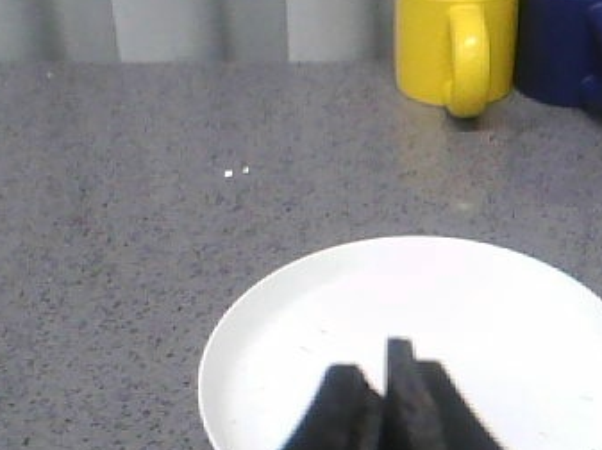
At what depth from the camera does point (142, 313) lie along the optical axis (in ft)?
1.442

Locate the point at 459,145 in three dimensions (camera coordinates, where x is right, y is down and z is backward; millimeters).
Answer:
(104, -52, -564)

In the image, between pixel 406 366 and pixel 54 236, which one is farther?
pixel 54 236

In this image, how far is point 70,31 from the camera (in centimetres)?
72.7

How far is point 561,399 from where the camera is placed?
0.364 m

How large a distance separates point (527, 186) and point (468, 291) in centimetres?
11.9

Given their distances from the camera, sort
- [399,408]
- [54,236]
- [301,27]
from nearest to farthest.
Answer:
[399,408] → [54,236] → [301,27]

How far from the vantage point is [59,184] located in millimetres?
552

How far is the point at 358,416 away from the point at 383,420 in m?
0.011

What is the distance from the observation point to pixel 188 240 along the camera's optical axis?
19.34 inches

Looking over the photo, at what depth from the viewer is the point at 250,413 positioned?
0.372 metres

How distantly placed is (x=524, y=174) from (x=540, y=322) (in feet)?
0.496

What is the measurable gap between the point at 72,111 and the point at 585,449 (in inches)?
17.42

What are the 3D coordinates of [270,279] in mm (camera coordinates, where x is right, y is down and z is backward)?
(-14, 26, -422)

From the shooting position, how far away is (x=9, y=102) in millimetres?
664

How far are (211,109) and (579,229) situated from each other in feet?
0.924

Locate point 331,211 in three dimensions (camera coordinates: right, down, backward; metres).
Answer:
(0.018, -0.008, -0.507)

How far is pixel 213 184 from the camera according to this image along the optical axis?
0.540m

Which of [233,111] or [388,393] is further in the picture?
[233,111]

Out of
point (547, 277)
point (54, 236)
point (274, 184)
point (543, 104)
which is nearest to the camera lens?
point (547, 277)

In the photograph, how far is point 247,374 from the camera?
0.389 metres

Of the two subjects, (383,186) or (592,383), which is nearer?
(592,383)

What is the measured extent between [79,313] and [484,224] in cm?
22.0
